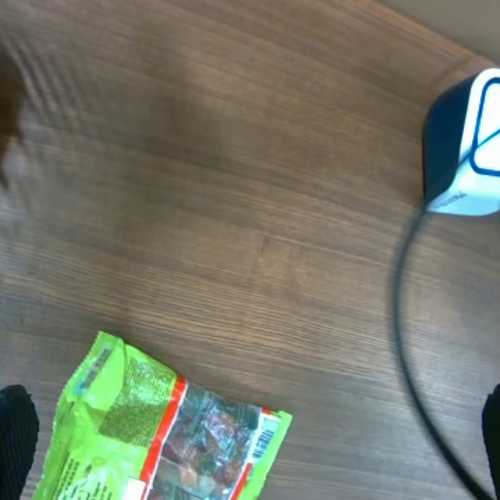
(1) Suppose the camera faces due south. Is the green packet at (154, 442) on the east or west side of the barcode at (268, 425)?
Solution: east
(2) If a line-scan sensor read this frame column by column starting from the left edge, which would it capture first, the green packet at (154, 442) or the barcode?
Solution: the green packet
